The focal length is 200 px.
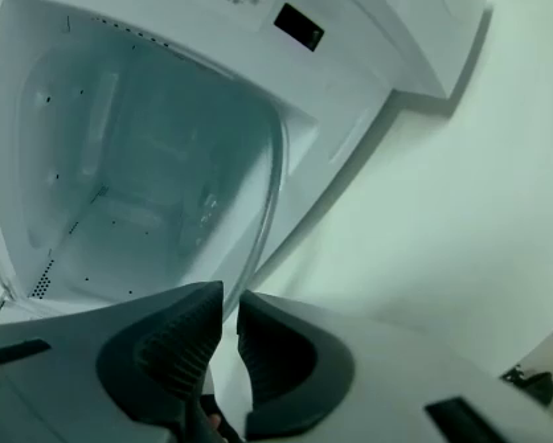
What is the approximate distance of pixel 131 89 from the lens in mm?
214

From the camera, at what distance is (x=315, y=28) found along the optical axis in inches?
2.54

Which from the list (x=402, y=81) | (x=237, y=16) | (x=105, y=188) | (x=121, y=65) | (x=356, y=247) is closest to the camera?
(x=237, y=16)

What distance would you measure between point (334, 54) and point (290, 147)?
2.15 inches

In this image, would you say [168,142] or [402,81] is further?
[168,142]

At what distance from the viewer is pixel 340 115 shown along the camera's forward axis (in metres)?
0.098

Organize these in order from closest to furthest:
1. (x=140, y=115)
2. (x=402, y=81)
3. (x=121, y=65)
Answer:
(x=402, y=81) < (x=121, y=65) < (x=140, y=115)

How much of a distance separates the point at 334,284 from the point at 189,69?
0.331m

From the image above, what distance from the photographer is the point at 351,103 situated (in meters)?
0.095

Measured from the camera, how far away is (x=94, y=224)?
0.838ft

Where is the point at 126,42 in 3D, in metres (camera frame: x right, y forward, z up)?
(-0.186, 0.148, 0.228)

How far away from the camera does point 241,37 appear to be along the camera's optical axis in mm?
60

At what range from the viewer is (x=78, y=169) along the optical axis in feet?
0.663

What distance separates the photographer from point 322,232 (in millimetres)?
151

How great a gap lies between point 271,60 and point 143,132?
306mm

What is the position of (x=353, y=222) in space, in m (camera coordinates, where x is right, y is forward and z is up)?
(0.051, 0.132, -0.002)

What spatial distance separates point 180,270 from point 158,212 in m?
0.177

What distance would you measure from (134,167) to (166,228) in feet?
0.441

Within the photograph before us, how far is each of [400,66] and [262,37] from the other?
70 mm

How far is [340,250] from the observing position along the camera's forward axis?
0.442 ft

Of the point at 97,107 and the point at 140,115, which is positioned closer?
the point at 97,107

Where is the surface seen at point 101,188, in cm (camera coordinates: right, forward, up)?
(-33.0, 28.8, 5.3)
